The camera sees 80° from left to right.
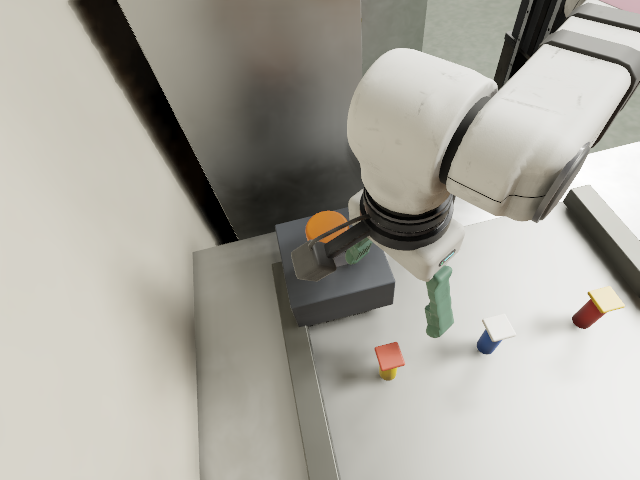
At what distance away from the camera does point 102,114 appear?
399 millimetres

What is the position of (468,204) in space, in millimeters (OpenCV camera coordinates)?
(226, -54, 582)

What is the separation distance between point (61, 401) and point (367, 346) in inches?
12.51

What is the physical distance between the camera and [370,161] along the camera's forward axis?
0.23m

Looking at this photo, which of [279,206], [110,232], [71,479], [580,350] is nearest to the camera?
[71,479]

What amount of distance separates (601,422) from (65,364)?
19.42 inches

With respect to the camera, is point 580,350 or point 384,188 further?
point 580,350

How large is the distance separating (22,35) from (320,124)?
34.4 cm

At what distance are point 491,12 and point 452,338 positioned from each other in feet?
9.56

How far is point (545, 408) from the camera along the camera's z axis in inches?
16.07

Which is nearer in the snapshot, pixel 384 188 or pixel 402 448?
pixel 384 188

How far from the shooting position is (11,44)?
0.919 ft

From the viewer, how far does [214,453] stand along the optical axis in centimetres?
42.7

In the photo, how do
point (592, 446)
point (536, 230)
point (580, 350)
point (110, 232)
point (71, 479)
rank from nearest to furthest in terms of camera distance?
1. point (71, 479)
2. point (110, 232)
3. point (592, 446)
4. point (580, 350)
5. point (536, 230)

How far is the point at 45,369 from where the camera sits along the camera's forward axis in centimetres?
23.5

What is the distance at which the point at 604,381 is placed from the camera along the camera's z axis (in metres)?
0.42

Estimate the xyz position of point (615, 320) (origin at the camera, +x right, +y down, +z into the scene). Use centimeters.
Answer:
(35.0, 9.5, 45.2)

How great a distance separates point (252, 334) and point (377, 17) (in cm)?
154.3

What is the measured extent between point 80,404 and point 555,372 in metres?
0.46

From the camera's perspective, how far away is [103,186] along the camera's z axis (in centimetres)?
36.4

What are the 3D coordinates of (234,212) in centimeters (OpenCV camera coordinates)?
(-14.7, -4.7, 65.8)

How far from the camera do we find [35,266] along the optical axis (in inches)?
9.77

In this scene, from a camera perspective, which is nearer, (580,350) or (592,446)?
(592,446)
